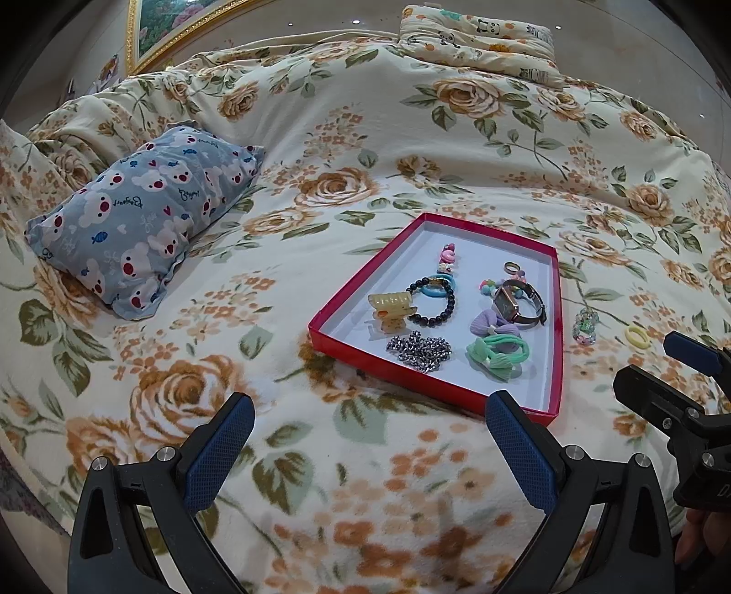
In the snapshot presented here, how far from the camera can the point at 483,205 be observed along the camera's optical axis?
0.50 m

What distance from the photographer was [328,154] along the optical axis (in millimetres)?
580

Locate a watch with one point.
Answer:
[517,304]

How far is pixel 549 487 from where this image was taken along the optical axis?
0.181 ft

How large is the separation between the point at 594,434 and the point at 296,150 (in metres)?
0.75

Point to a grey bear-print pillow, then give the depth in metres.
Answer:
(142, 218), 0.347 metres

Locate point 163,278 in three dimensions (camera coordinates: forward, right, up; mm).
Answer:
(414, -379, 64)

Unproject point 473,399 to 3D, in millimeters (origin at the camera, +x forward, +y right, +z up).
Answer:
(183, 73, -61)

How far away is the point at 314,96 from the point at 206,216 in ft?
1.28

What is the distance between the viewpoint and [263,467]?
0.19 metres

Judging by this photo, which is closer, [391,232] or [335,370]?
[335,370]

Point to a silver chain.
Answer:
(417,349)

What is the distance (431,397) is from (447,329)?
8.1cm

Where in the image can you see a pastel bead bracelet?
[586,325]

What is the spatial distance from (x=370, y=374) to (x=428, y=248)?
8.60 inches

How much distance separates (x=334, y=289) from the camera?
1.108ft

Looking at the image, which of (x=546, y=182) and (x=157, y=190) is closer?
(x=157, y=190)

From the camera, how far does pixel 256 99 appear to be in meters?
0.56

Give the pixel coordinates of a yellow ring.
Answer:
(637,337)

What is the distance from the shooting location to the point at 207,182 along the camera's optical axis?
19.56 inches

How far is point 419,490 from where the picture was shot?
0.14 metres

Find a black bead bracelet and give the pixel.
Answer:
(434, 304)

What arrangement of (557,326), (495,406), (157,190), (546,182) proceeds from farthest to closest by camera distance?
(546,182) > (157,190) > (557,326) > (495,406)
